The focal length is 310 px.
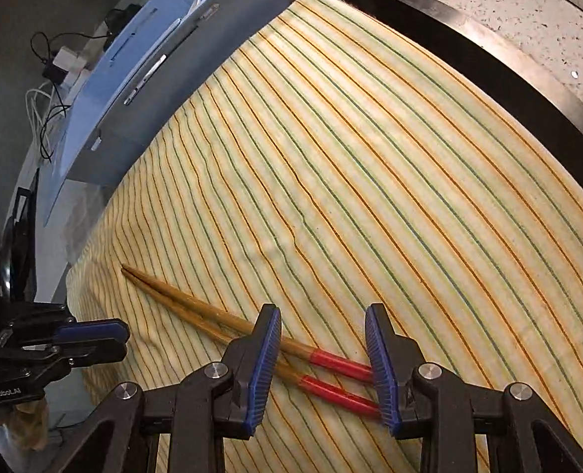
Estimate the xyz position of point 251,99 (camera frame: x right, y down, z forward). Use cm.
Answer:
(-2.7, -8.6, 18.1)

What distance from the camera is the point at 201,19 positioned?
0.171 meters

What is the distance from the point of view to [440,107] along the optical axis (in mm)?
120

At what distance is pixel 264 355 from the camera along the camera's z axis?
90 mm

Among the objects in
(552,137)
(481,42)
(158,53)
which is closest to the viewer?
(552,137)

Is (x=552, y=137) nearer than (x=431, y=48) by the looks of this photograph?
Yes

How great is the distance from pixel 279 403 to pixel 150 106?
0.231 m

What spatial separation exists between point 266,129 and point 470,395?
16.1 centimetres

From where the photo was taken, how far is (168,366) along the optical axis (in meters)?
0.180

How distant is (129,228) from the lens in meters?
0.220

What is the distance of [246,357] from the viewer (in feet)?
0.290

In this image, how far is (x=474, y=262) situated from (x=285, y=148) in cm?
10.9

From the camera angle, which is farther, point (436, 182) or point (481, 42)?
point (481, 42)

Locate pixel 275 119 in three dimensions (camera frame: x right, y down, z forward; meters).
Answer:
(-0.010, -0.067, 0.167)

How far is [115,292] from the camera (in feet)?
0.720

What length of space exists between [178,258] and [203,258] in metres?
0.024

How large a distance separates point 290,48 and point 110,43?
59.6cm

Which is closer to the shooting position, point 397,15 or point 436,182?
point 436,182

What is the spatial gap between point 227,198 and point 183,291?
64 millimetres

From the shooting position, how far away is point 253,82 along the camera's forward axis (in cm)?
18.3

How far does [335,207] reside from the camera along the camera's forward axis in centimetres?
13.9

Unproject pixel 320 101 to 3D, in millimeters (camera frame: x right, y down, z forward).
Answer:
(15, -72, 154)

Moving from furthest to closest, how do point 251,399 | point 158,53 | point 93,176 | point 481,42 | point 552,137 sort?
point 93,176 → point 158,53 → point 481,42 → point 552,137 → point 251,399
